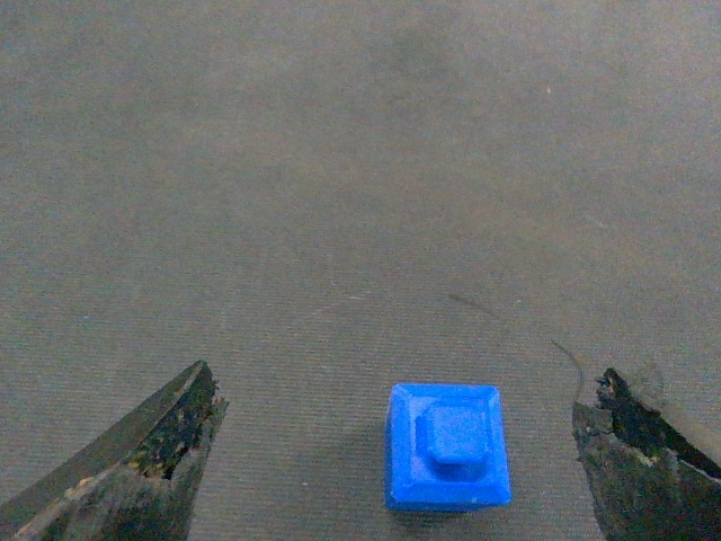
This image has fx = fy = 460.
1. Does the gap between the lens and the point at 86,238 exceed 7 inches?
yes
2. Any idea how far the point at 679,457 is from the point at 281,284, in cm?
Just about 25 centimetres.
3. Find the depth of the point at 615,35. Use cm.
Somewhere near 50 centimetres.
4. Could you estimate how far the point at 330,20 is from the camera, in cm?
The depth is 50 centimetres.
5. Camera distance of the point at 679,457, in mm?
That's 74 millimetres.
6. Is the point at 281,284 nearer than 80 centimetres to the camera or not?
yes
